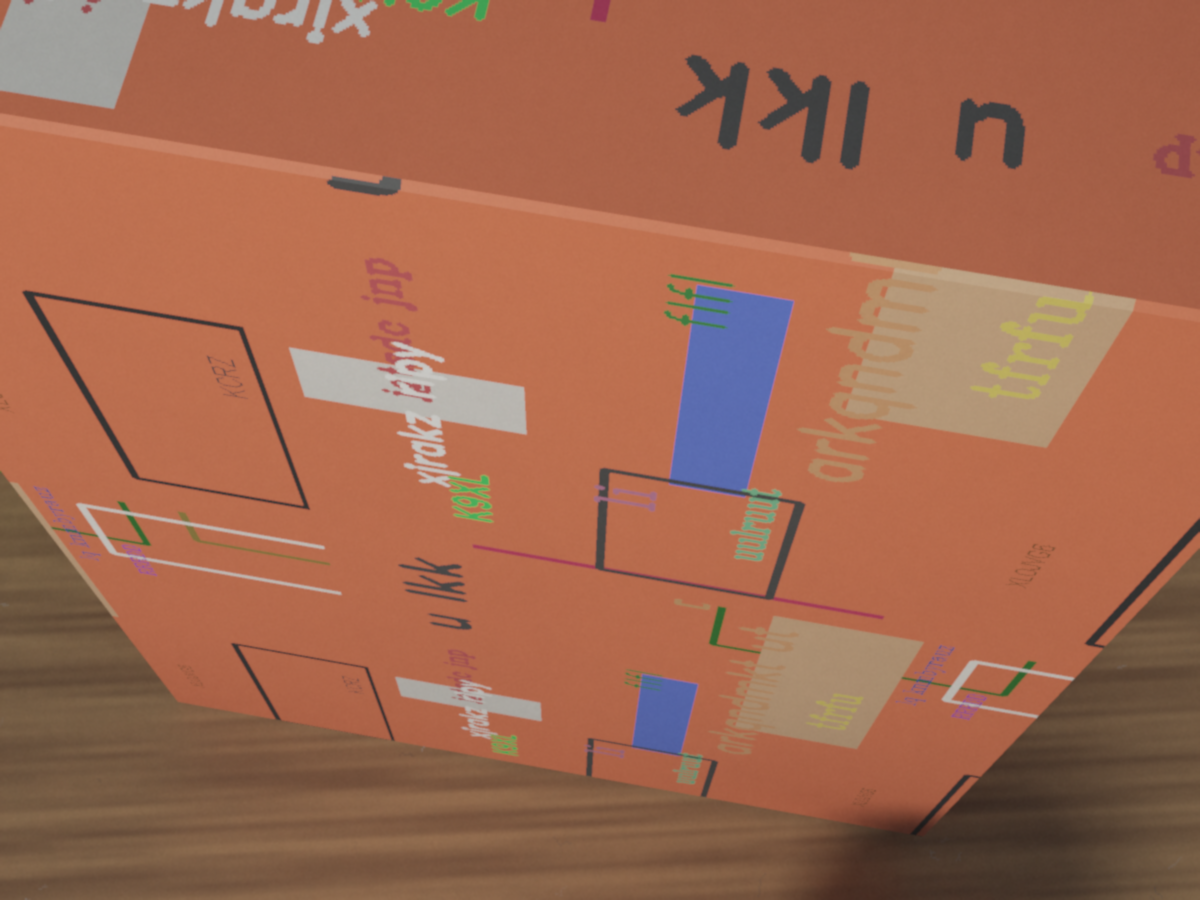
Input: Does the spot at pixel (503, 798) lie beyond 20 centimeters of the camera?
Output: yes
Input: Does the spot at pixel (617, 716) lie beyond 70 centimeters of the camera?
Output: no
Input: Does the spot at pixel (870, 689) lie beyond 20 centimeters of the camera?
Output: yes
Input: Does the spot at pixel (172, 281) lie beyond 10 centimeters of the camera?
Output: yes
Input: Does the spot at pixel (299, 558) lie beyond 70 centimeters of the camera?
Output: no
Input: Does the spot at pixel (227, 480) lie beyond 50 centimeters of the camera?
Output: no
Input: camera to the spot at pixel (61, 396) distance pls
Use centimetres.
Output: 22
